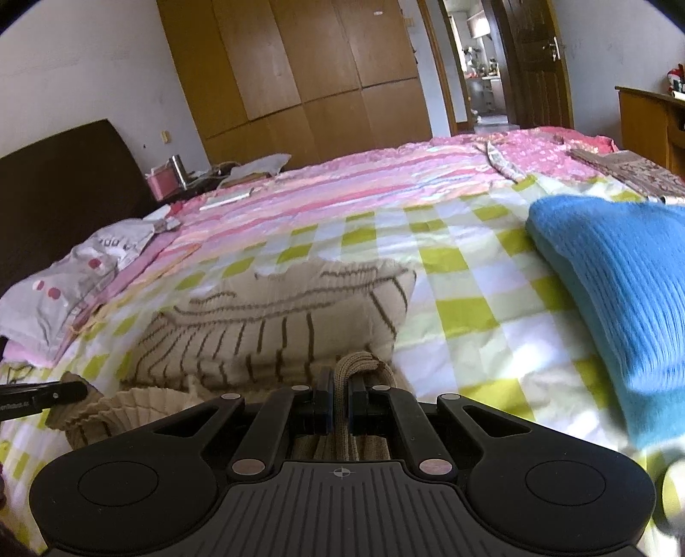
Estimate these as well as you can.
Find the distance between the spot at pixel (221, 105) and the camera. Roughly 1905 millimeters.
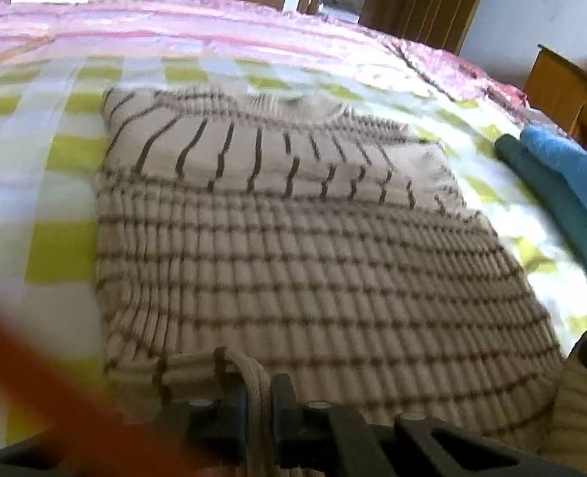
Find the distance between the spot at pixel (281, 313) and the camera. Roughly 253 millimeters.
